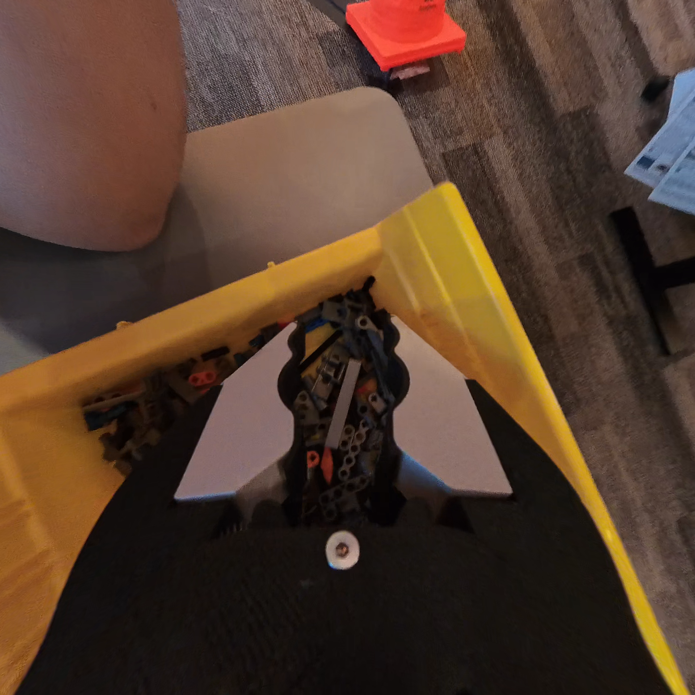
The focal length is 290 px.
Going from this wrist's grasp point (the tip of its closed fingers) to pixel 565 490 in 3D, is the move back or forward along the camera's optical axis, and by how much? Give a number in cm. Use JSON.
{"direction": "back", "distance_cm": 9.0}

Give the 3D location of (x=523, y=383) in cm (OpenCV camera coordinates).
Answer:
(6.6, 1.4, 10.9)

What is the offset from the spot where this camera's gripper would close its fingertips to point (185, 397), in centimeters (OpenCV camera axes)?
(-8.8, 4.1, 0.9)

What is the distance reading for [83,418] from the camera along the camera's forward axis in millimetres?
163

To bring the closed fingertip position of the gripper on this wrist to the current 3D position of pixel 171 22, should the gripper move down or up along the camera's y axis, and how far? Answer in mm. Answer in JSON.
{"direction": "up", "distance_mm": 91}

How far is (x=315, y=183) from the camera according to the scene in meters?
0.203

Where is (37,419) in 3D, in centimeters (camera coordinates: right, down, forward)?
(-14.9, 3.5, 14.0)

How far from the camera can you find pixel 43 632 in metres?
0.111

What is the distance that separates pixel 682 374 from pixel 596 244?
1.919 ft

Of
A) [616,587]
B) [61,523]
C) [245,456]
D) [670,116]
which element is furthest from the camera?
[670,116]

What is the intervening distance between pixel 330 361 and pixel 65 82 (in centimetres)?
14.8

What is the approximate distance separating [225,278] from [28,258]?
0.371 feet

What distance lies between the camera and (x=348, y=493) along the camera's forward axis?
174 millimetres

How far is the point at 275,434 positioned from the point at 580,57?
1754 millimetres

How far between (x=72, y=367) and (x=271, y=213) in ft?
0.459

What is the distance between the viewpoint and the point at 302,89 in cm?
92.3

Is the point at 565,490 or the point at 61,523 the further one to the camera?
the point at 61,523

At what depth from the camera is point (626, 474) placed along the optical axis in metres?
1.026

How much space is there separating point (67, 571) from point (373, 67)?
1.335 m

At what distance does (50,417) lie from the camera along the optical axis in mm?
147

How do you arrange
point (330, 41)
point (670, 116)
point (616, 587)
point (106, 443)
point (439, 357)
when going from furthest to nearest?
point (330, 41) > point (670, 116) > point (106, 443) > point (439, 357) > point (616, 587)

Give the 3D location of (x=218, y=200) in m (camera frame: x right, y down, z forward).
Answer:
(-0.086, -0.097, 0.193)

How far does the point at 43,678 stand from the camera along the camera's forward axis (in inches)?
1.60

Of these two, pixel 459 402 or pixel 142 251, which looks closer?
pixel 459 402

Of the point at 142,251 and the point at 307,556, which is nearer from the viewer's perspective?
the point at 307,556

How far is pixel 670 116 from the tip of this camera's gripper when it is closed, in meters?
1.130

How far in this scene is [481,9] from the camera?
1.045 meters
